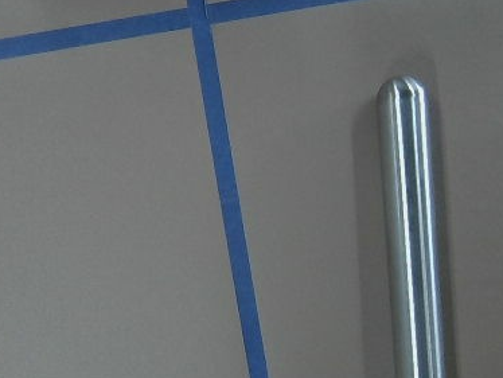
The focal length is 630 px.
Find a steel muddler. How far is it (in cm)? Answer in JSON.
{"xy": [416, 301], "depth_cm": 31.4}
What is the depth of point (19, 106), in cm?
31.6
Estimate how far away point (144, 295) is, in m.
0.33
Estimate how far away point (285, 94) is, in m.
0.32
